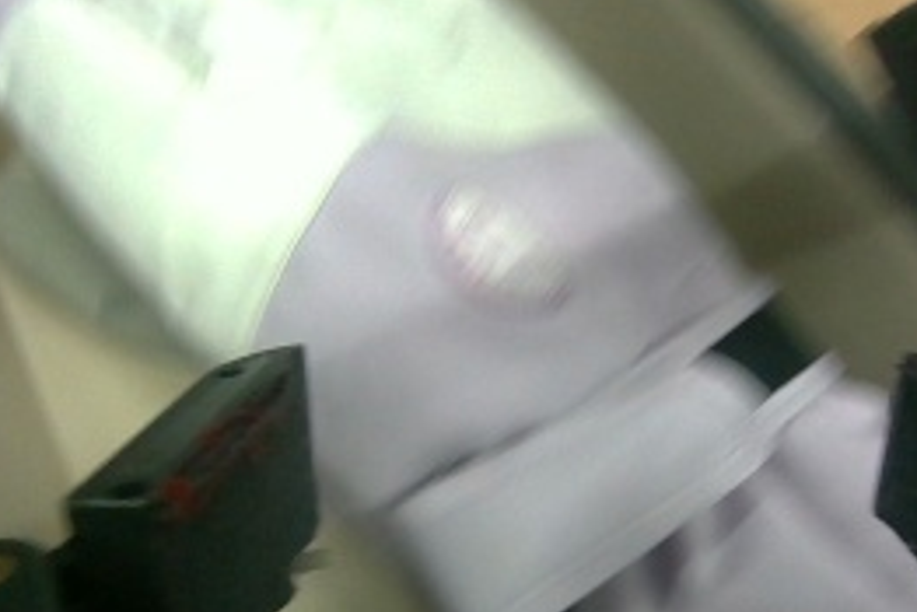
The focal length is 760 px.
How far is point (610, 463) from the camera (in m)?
0.127
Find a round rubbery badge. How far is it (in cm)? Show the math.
Pixel: (505, 260)
Endpoints: (436, 218), (565, 295)
Span in pixels = √((565 − 436)² + (295 − 218)²) = 150 px
Physical span ≈ 2.8 cm
Distance from the camera = focal length × physical span ÷ span in pixels = 760 × 2.8 ÷ 150 = 14.2 cm
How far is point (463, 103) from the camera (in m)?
0.161
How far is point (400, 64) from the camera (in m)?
0.159
